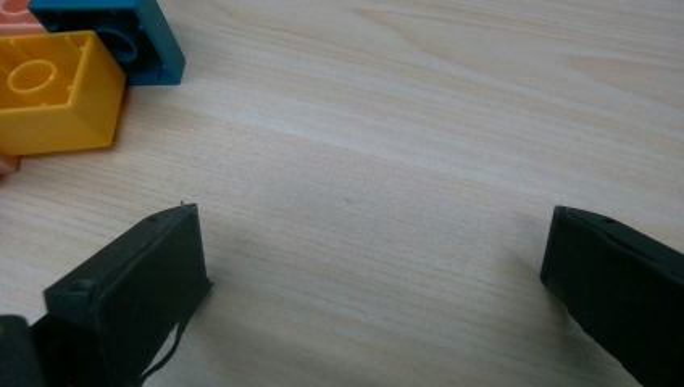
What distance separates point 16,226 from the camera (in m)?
0.104

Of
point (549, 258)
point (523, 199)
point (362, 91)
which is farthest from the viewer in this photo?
point (362, 91)

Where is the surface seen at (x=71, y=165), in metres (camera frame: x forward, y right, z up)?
(0.113, -0.088, 0.009)

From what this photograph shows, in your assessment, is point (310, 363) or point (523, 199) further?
point (523, 199)

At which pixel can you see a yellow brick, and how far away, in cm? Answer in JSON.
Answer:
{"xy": [52, 97], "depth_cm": 10.0}

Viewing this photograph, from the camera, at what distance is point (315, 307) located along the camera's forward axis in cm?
9.3

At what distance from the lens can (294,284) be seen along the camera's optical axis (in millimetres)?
96

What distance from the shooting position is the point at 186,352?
0.289 feet

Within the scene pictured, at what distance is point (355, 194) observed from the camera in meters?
0.108

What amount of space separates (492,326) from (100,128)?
0.127 metres

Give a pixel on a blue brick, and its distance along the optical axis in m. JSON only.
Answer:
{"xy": [121, 37], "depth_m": 0.116}

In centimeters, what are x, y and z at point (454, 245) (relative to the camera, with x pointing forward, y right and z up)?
(10.0, 3.2, -1.5)

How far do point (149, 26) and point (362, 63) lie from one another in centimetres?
7.2

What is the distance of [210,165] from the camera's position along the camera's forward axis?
11.3 centimetres

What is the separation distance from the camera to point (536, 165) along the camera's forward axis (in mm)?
113

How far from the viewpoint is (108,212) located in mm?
106

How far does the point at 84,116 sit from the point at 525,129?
0.138m

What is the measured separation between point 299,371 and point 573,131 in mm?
115

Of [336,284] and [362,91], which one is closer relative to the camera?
[336,284]
